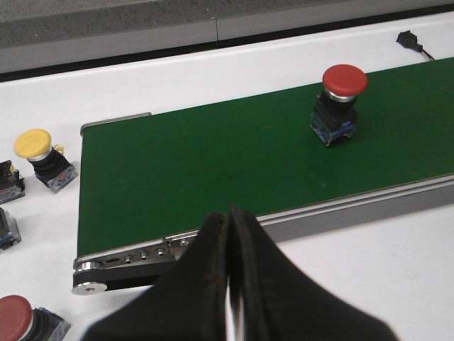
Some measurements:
Q1. Reading the image line by line, starting at the top like a page of text, which of the yellow cap at pixel 32,143 or the large matte red button at pixel 344,79 comes earlier?
A1. the large matte red button

Q2. Is the large matte red button at pixel 344,79 neither left of the centre nor in the exact middle of the photo?
A2. yes

Q3. Would shifting the large matte red button at pixel 344,79 to the right, in the camera's view, reduce its clearance from the yellow cap at pixel 32,143?
A3. no

Q4. If this photo were flipped upside down, would the yellow cap at pixel 32,143 appear above the large matte red button at pixel 344,79?
A4. yes

Q5. Could the gripper sweep through the whole left half of the photo and hit the yellow cap at pixel 32,143?
A5. yes

